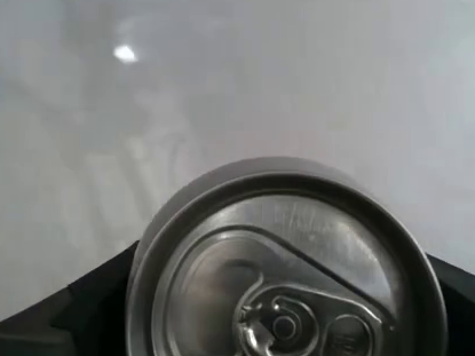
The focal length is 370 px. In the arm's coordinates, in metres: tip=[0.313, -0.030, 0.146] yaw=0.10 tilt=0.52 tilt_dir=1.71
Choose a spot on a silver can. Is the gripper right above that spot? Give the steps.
Silver can: at (285, 305)
Going straight down, the gripper lands at: (268, 252)
Offset right in the picture ≈ 0.001 m
Offset up in the picture ≈ -0.010 m
Picture right, in the arm's axes = (cos(yaw), sin(yaw)) = (cos(0.10), sin(0.10)) = (0.995, 0.100)
Picture up, in the arm's axes = (-sin(yaw), cos(yaw)) = (-0.100, 0.995)
Move = offset right × picture right + offset up × picture up = 0.001 × (0.995, 0.100) + (-0.010) × (-0.100, 0.995) = (0.002, -0.010) m
Goal = tip + move = (0.313, -0.030) + (0.002, -0.010) = (0.315, -0.040) m
Distance to move = √(0.002² + (-0.010)²) = 0.010 m
Lined up (within 0.02 m)? 0.010 < 0.02, so yes
